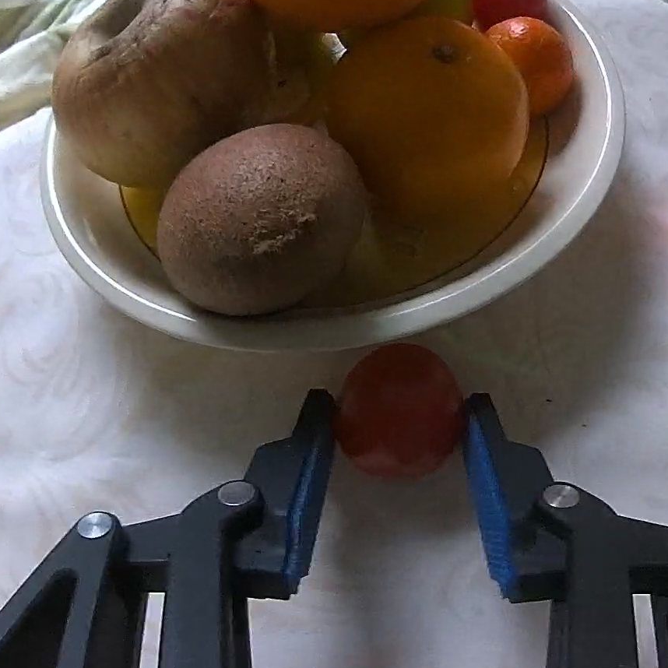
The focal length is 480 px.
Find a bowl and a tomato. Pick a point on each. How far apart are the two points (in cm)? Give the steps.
Bowl: pixel (85, 215), depth: about 12.2 cm
Tomato: pixel (401, 402), depth: about 10.6 cm
Offset across the image: about 10.7 cm
Depth offset = 12.2 - 10.6 = 1.6 cm
Distance = sqrt(offset across the image^2 + depth offset^2) = sqrt(10.7^2 + 1.6^2) = 10.8 cm
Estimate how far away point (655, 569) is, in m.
0.06
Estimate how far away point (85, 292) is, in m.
0.14
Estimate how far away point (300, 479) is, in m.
0.09
